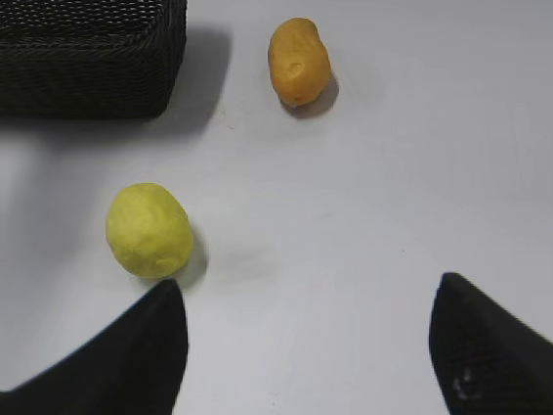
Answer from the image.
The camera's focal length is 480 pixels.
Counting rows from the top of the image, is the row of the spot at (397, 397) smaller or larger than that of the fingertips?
larger
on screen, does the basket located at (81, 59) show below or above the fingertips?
above
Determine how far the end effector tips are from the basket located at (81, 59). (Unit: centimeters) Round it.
42 centimeters
